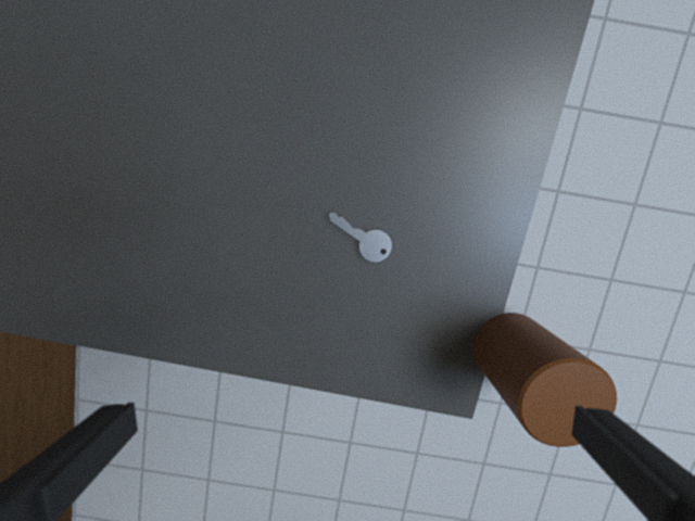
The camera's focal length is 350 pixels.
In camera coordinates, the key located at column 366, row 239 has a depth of 22.6 centimeters.
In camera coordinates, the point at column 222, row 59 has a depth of 21.1 centimeters.
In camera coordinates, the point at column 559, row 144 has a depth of 21.9 centimeters.
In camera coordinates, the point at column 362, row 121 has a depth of 21.6 centimeters.
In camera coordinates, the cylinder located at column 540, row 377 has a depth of 17.1 centimeters.
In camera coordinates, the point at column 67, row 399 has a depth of 130.4 centimeters.
